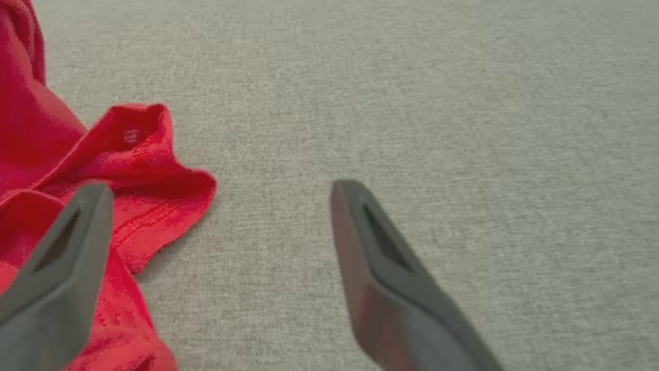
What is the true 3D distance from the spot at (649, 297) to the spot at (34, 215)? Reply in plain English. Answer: Straight line: 20.0 cm.
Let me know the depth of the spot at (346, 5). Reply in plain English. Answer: About 35.7 cm from the camera.
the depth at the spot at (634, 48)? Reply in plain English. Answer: I'd estimate 32.3 cm.
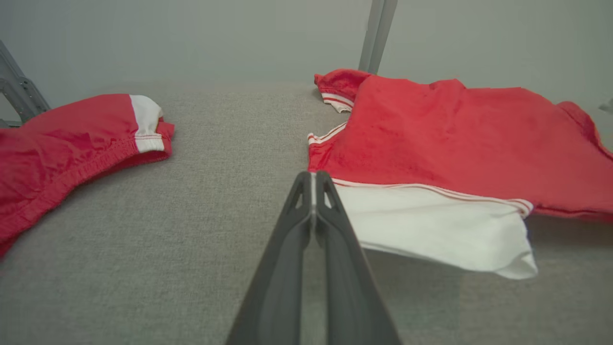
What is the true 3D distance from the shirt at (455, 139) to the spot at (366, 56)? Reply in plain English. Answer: Straight line: 51.9 cm.
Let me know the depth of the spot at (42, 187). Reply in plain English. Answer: About 18.4 cm from the camera.
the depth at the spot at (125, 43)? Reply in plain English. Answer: I'd estimate 59.6 cm.
